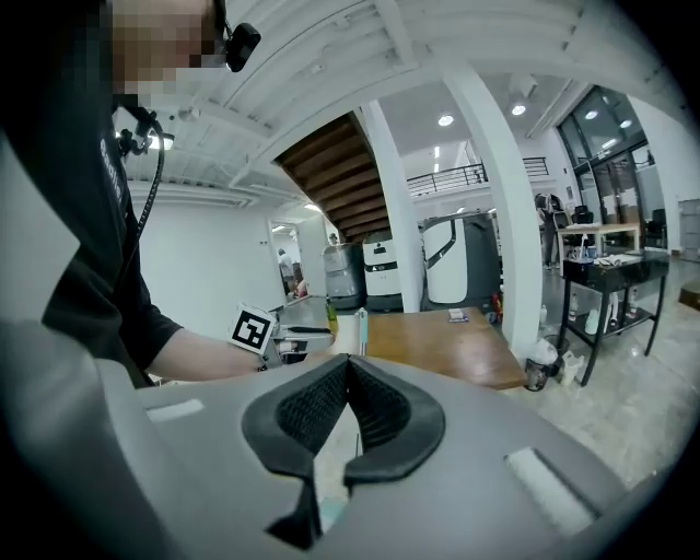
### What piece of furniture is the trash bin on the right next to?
the black metal table

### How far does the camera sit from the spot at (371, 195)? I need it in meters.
2.5

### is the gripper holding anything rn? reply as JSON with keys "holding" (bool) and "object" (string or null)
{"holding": false, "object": null}

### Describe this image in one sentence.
A fisheye view over a black-tipped gripper shows a person in a dark shirt beside a wooden table, in a white room with a staircase, pillars and large floor machines.

